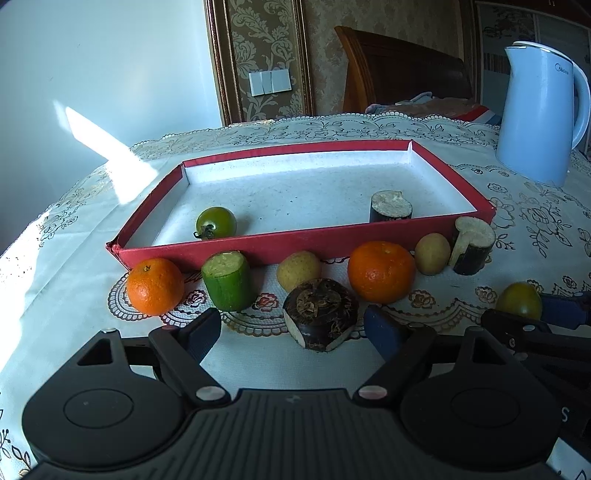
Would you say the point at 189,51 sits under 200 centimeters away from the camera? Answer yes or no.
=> yes
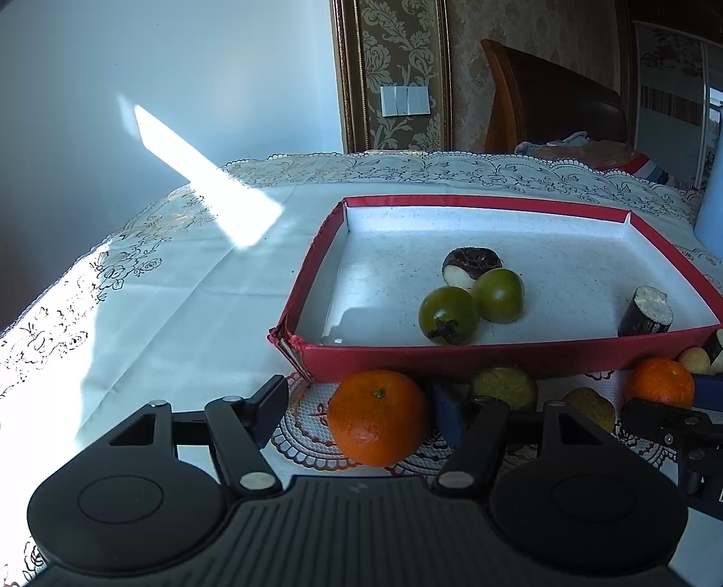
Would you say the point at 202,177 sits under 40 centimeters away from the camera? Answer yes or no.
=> no
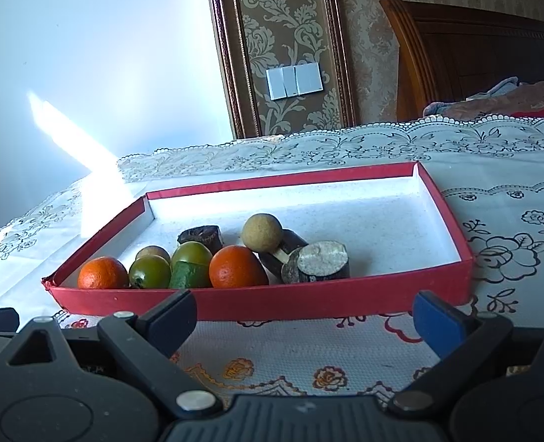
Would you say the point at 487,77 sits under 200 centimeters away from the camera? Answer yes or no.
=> yes
